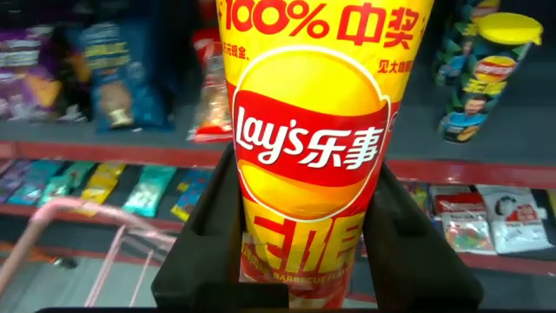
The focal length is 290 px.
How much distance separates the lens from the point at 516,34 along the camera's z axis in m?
0.380

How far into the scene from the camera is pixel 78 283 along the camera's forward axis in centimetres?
127.1

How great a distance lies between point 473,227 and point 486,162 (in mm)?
419

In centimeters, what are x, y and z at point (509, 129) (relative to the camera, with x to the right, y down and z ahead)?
(41.8, -5.5, 51.3)

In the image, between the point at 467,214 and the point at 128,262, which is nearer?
the point at 467,214

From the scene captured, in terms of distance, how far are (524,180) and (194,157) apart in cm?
60.4

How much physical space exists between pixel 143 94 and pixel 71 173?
729mm

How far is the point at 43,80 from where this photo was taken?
652mm

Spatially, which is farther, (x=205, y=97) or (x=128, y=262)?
(x=128, y=262)

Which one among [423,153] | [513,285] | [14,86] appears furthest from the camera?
[513,285]

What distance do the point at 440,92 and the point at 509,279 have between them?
72.3 cm

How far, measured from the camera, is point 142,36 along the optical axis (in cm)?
59.4

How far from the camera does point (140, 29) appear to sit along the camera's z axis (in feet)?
1.942

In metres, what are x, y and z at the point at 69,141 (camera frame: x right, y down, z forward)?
(-0.499, -0.043, 0.676)

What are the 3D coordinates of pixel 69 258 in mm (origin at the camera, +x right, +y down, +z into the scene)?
(-962, 458, 1299)

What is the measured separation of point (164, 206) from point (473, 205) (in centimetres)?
95.0

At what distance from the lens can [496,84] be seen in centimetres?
42.7

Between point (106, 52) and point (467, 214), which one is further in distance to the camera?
point (467, 214)

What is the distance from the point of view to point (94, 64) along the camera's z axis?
604mm

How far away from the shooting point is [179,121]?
658mm

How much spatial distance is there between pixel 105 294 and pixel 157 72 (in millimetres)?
1111

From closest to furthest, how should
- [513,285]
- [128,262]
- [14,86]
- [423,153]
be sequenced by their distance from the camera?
[423,153] → [14,86] → [513,285] → [128,262]

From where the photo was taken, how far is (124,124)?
64.1 cm
